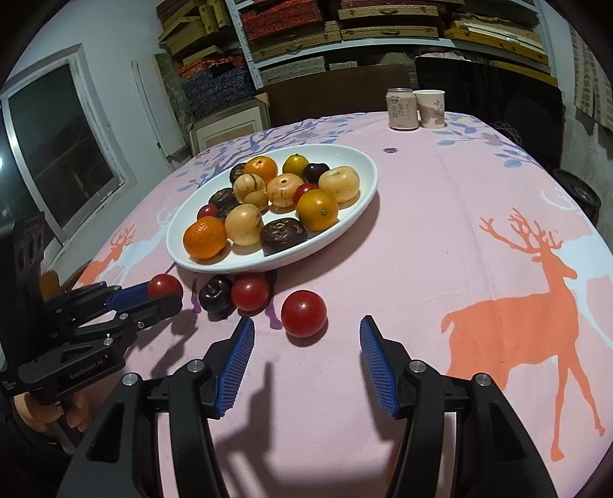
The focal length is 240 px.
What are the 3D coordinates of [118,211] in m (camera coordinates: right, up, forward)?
(-1.131, 0.298, 1.049)

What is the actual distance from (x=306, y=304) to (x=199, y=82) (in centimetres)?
185.7

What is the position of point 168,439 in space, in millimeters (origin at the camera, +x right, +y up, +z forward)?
(-102, -130, 112)

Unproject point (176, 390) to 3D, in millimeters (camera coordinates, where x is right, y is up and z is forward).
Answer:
(-43, -43, 61)

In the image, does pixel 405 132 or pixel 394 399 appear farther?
pixel 405 132

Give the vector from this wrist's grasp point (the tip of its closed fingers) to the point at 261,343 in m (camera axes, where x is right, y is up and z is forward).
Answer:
(-0.034, -0.022, 0.032)

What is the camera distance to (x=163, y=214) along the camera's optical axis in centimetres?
37.7

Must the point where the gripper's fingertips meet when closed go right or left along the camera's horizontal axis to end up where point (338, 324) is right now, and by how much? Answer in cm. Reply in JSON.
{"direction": "right", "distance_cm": 1.9}

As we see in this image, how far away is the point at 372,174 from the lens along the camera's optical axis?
223 millimetres

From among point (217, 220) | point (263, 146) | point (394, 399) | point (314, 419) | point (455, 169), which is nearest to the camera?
point (394, 399)

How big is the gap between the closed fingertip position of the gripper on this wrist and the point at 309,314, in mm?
15

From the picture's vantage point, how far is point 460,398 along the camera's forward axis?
0.060m

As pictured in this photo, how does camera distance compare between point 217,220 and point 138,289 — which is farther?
point 217,220

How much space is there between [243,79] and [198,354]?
5.379ft

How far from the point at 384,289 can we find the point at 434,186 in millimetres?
164

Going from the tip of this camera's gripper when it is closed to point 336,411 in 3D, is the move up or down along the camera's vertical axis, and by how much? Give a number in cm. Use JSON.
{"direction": "down", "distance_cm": 5.0}

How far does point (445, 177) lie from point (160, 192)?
0.586 meters

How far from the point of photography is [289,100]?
1.155 meters

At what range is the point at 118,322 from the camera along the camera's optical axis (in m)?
0.111

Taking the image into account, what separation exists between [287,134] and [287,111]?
87.2cm

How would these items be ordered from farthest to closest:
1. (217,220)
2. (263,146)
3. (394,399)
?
1. (263,146)
2. (217,220)
3. (394,399)

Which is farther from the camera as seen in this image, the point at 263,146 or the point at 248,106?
the point at 248,106

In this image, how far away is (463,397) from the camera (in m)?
0.061

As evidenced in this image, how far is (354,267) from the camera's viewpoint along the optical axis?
7.46 inches

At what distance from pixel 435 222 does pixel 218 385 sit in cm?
21.9

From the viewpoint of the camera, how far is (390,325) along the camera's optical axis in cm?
14.6

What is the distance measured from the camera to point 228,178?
1.122 feet
